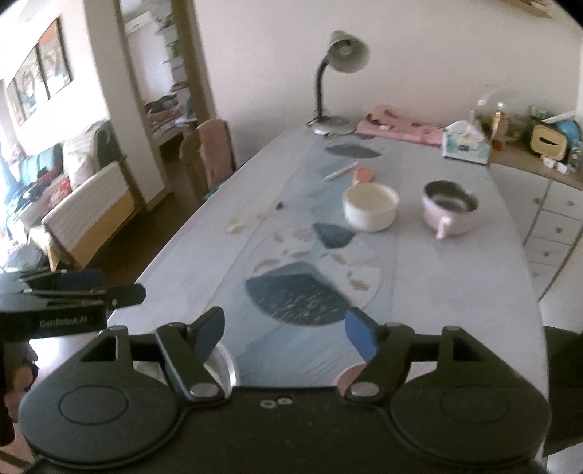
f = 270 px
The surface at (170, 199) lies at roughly 2297 millimetres from the camera.
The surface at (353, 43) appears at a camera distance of 675 millimetres.
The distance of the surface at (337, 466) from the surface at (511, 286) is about 535 millimetres.
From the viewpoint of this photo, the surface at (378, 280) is 442 millimetres away.
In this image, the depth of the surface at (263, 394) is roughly 56 millimetres.
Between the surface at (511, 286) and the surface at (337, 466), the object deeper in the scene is the surface at (511, 286).
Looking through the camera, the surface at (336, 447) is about 39 millimetres away.
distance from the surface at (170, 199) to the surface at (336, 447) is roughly 2543 millimetres
